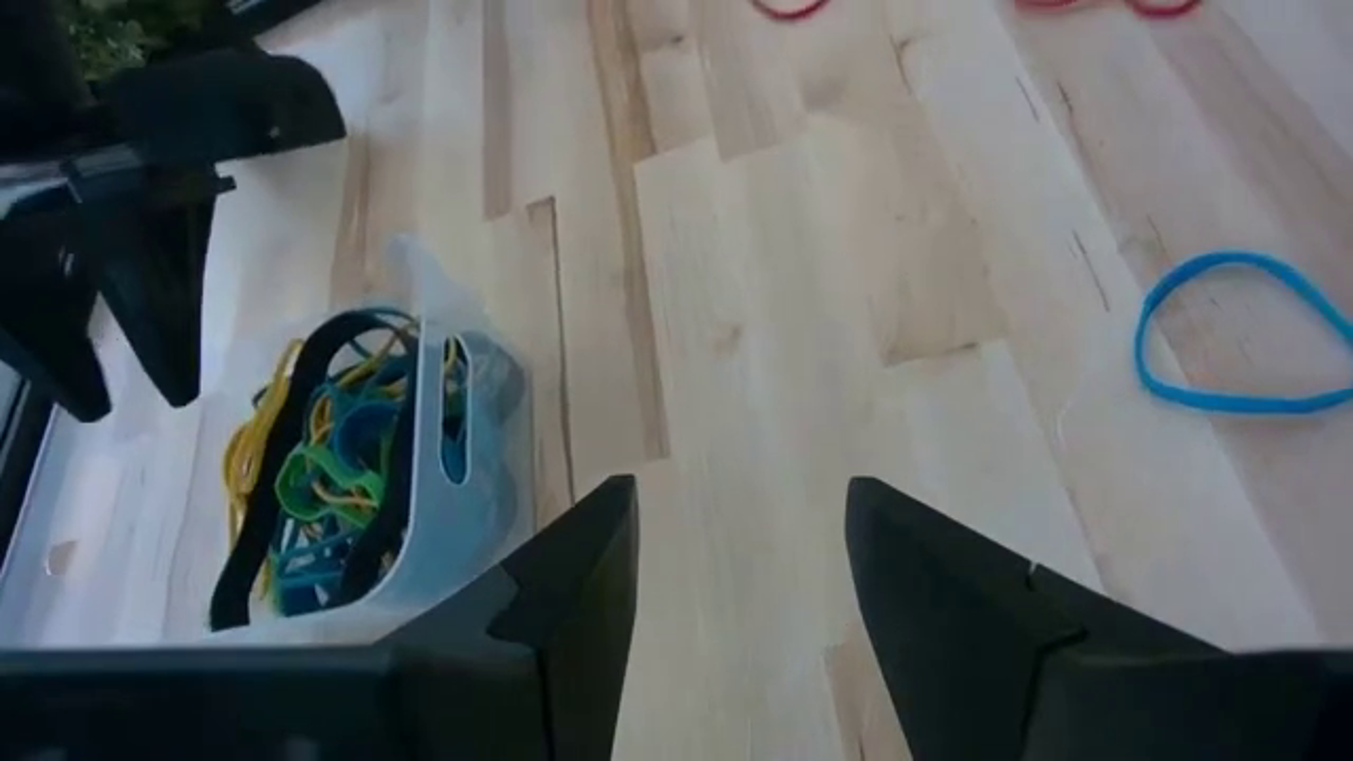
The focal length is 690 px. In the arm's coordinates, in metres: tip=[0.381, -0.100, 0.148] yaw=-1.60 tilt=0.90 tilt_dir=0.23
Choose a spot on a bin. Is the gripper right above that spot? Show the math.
Bin: pixel (392, 476)
Going straight down, the gripper lands at: (846, 641)
Offset right in the image ~ -0.149 m
Offset up in the image ~ 0.055 m
Image right, in the arm's axes = (cos(yaw), sin(yaw)) = (cos(-1.60), sin(-1.60)) = (-0.029, -1.000)
Image up, in the arm's axes = (-sin(yaw), cos(yaw)) = (1.000, -0.029)
Move = offset right * image right + offset up * image up = -0.149 * (-0.029, -1.000) + 0.055 * (1.000, -0.029) = (0.059, 0.147) m
Goal = tip + move = (0.381, -0.100) + (0.059, 0.147) = (0.440, 0.047) m
Distance to move = sqrt(0.059**2 + 0.147**2) = 0.158 m
Lined up (within 0.02 m)? 0.158 >= 0.02, so no
